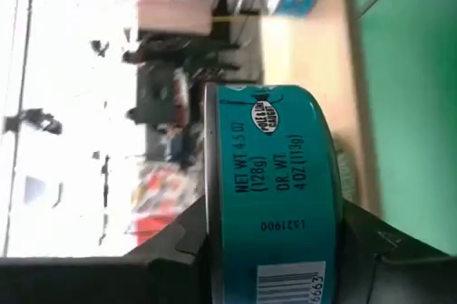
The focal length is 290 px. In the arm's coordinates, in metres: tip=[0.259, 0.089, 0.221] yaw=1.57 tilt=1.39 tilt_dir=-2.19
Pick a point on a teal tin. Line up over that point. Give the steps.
Teal tin: pixel (272, 185)
Spot straight below the gripper: right of the image
Offset right in the image ≈ 0.035 m, ignoring height (the point only appears left of the landing spot because of the viewpoint)
Offset up in the image ≈ -0.001 m
Image right, in the arm's axes = (cos(yaw), sin(yaw)) = (cos(1.57), sin(1.57)) = (0.001, 1.000)
Image up, in the arm's axes = (-sin(yaw), cos(yaw)) = (-1.000, 0.001)
Move = offset right * image right + offset up * image up = 0.035 * (0.001, 1.000) + (-0.001) * (-1.000, 0.001) = (0.001, 0.035) m
Target = tip + move = (0.259, 0.089) + (0.001, 0.035) = (0.260, 0.124) m
Length of the move = sqrt(0.001^2 + 0.035^2) = 0.035 m
Already lined up (within 0.02 m)? 0.035 >= 0.02, so no
